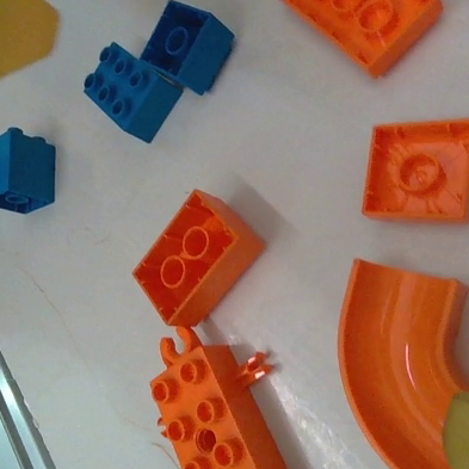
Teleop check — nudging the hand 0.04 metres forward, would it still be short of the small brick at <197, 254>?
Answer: yes
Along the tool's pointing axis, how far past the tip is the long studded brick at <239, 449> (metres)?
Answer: 0.046 metres
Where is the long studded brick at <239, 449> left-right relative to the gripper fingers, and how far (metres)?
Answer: right by 0.010 metres
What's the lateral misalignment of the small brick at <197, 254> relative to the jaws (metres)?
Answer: left by 0.006 metres
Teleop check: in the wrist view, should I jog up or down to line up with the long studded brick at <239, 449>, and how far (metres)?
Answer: down by 0.066 metres
